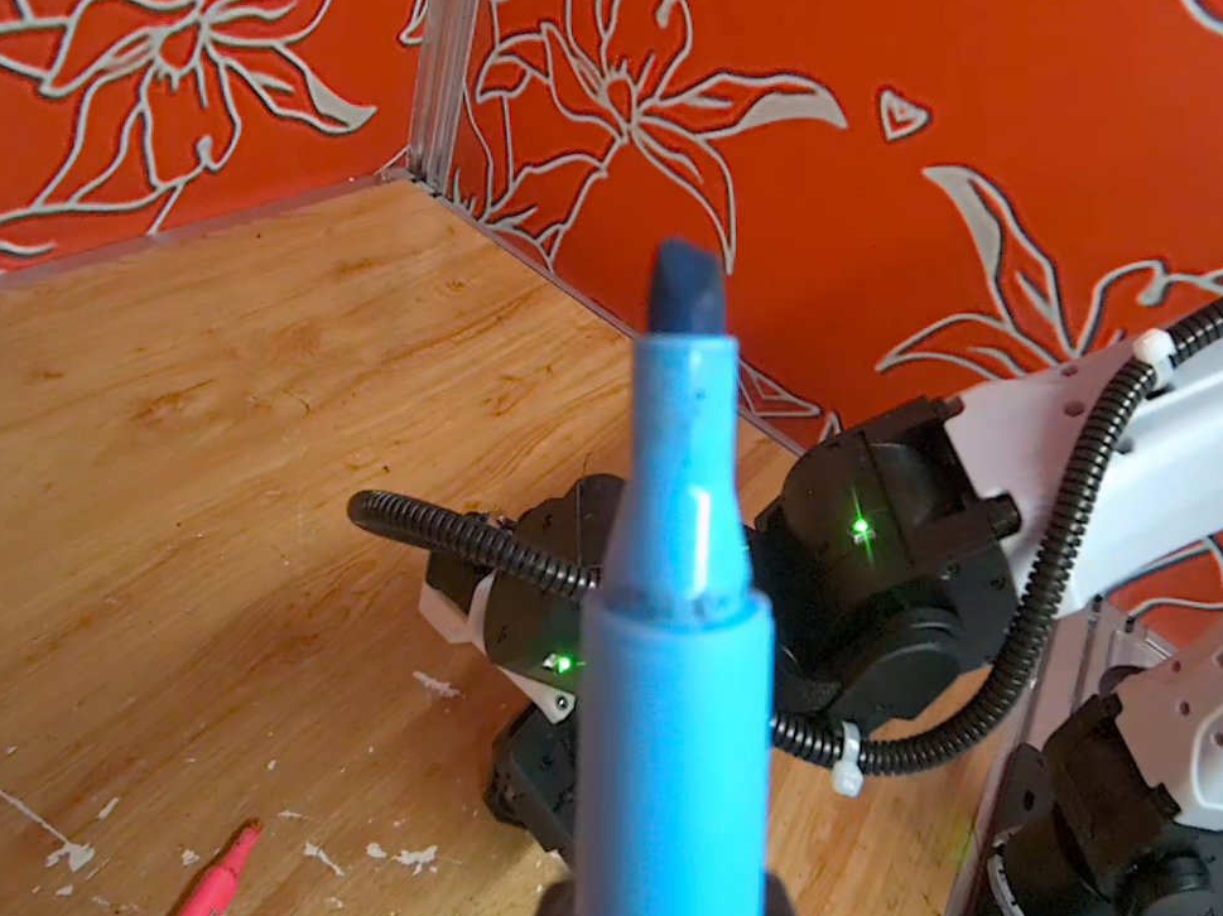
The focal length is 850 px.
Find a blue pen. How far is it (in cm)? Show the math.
Location: (669, 876)
Endpoints: (581, 694), (771, 701)
Span in pixels = sqrt((771 - 581)^2 + (701 - 694)^2) = 190 px
Real span: about 1.4 cm
Distance from the camera = focal length * real span / span in pixels = 850 * 1.4 / 190 = 6.3 cm
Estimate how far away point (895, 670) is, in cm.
26.4
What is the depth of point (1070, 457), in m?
0.25
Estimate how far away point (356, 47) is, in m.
0.78
